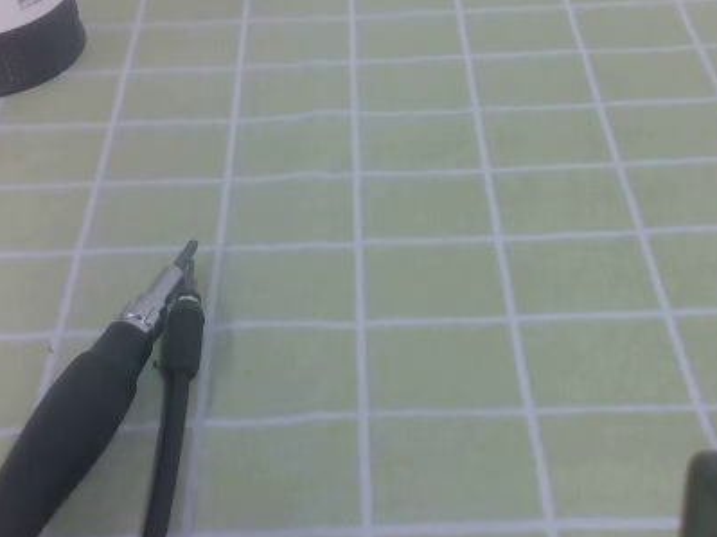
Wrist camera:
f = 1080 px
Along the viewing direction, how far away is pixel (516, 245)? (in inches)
I'd say 14.8 inches.

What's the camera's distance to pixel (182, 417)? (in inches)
The depth is 12.3 inches.

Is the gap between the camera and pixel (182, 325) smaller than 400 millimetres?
Yes

